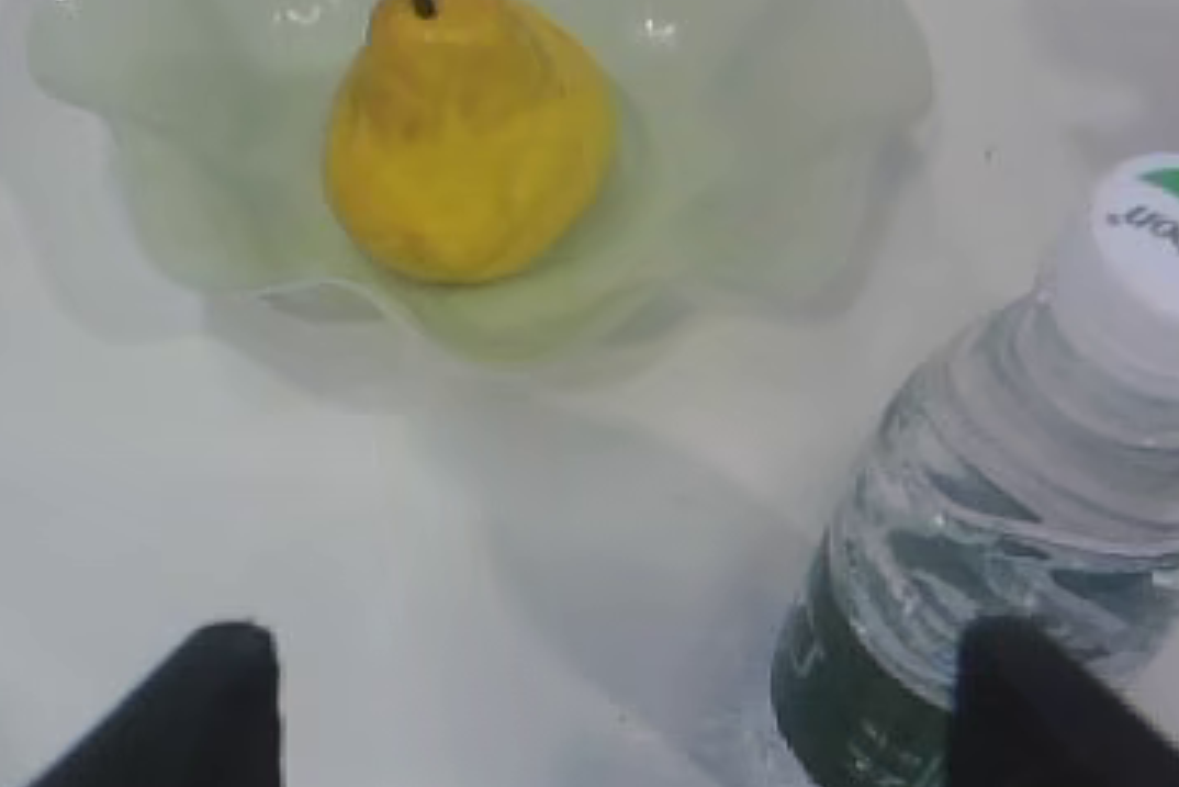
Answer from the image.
When the bottle at (x=1048, y=475) is dragged toward the photo's centre, which side of it leads, left or right?
(A) left
(B) right
(A) left
Seen from the camera, does reaching the bottle at (x=1048, y=475) from its left put the hand between the yellow pear at (x=475, y=123) and the bottle at (x=1048, y=475)?
(A) no
(B) yes
(B) yes
